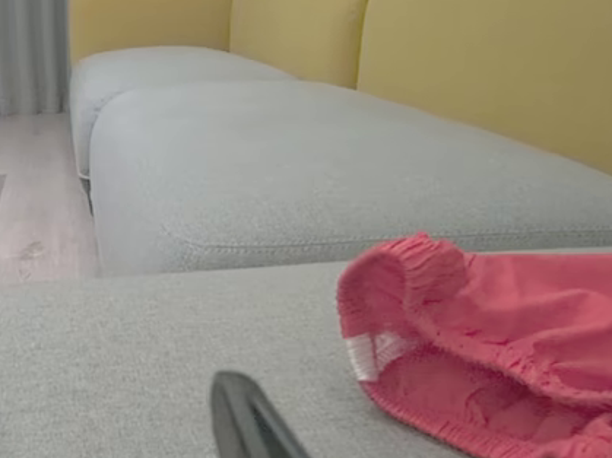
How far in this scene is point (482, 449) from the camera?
11.45 inches

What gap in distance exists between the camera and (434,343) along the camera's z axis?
30.4 centimetres

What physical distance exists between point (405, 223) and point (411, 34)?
90.5cm

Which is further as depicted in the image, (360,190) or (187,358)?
(360,190)

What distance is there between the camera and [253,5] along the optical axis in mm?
2563

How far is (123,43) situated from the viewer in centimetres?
280.4

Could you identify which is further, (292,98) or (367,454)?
(292,98)

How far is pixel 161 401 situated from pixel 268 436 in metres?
0.226

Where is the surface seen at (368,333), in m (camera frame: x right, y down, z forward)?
(0.025, 0.043, 0.315)

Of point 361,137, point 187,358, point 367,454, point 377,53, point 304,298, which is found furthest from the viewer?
point 377,53

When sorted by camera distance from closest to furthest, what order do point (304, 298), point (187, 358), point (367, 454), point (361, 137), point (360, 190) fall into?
point (367, 454) → point (187, 358) → point (304, 298) → point (360, 190) → point (361, 137)

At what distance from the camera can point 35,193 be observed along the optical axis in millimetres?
2086

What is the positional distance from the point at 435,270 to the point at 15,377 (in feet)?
0.617

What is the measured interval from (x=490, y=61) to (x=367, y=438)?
3.594 ft

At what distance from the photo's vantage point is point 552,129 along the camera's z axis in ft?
3.756

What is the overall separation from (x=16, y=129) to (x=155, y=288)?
2.936 metres

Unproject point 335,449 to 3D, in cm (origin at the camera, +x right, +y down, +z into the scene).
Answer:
(1.2, 8.6, 28.8)

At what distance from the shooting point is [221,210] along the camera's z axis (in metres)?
0.738

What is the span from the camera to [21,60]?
3.468 m

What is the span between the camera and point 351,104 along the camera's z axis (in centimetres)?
135.3

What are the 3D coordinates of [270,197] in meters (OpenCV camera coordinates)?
(-0.036, -0.031, 0.761)

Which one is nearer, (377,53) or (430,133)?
(430,133)

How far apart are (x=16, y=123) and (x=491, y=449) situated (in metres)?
3.315
